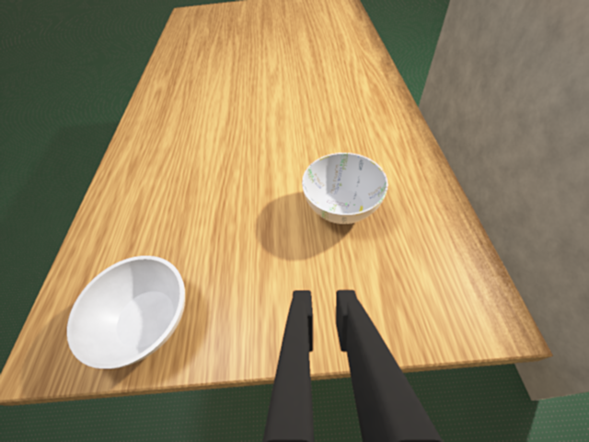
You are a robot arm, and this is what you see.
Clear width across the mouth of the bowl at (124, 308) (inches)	4.3
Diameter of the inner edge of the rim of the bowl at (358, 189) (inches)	4.1
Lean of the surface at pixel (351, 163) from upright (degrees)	15
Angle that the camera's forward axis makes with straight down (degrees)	36
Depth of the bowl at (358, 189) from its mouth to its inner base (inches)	1.9
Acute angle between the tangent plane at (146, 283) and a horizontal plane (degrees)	50
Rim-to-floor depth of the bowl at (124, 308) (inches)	1.5
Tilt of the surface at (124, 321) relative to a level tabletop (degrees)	0
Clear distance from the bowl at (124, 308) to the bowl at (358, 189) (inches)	6.7
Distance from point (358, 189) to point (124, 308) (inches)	13.2
